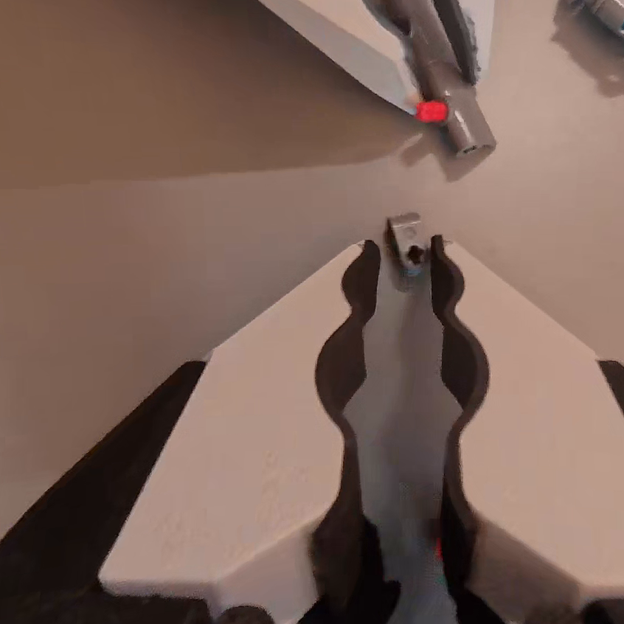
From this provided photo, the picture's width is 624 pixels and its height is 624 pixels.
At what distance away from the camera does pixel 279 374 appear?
3.66 inches

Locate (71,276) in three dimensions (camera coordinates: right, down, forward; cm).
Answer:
(-6.0, -0.9, 16.5)

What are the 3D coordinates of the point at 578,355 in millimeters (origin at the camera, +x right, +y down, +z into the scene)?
(43, 7, 90)

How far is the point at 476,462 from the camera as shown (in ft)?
0.246

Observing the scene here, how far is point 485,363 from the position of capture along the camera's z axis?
91mm

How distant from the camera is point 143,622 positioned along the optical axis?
0.208 feet

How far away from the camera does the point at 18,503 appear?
160 mm

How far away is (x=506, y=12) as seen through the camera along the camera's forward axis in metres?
0.157

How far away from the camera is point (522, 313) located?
0.100 m

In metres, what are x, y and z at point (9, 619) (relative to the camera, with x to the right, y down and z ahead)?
(-0.029, 0.031, 0.066)

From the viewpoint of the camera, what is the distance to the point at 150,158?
6.51 inches

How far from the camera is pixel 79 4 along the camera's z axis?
0.172 meters
